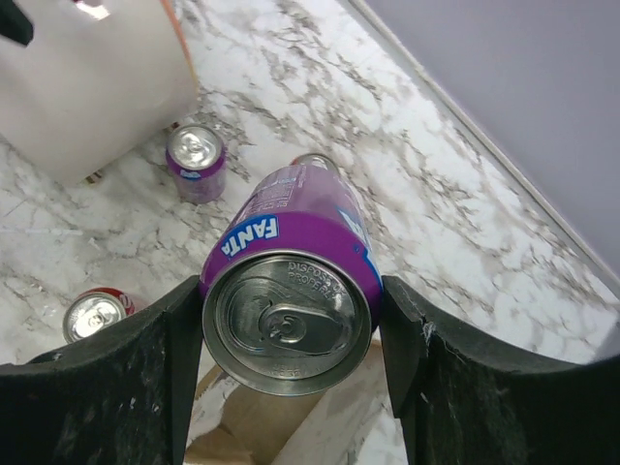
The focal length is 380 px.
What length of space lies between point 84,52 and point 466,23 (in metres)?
0.498

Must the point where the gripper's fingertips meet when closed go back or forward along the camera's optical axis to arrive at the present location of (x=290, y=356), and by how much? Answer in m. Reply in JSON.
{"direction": "back", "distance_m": 0.025}

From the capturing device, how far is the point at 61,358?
0.072 meters

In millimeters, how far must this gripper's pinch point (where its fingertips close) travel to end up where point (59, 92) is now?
280

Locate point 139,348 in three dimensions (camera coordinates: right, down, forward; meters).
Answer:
(-0.038, 0.025, 0.083)

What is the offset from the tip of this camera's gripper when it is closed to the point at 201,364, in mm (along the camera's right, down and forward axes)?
(-128, 141, 316)

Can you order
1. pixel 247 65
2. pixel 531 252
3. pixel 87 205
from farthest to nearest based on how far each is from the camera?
1. pixel 531 252
2. pixel 247 65
3. pixel 87 205

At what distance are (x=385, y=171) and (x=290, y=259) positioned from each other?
488 mm

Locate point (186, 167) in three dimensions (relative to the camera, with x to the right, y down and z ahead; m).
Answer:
(-0.132, -0.070, 0.400)

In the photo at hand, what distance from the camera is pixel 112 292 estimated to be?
366mm

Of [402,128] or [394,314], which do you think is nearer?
[394,314]

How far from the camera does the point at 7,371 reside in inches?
2.39

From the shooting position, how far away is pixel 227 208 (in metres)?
0.513

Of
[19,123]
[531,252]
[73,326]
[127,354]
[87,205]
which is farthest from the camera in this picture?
[531,252]

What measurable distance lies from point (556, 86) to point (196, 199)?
504mm

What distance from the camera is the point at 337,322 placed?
120mm

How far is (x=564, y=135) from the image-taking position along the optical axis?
1.798 feet

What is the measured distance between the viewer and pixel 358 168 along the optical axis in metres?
0.570

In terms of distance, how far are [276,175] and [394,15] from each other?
1.863 feet

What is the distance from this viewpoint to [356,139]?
58.0 centimetres

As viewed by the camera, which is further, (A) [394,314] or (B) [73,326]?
(B) [73,326]

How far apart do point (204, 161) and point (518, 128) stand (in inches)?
19.08

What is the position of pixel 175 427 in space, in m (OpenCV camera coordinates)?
(-0.037, 0.053, 0.104)

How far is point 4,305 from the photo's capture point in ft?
1.418

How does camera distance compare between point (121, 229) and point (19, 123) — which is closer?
point (19, 123)

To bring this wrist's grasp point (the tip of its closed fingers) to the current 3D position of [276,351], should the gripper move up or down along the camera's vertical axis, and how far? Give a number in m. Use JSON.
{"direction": "down", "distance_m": 0.020}

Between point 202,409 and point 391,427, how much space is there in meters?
0.275
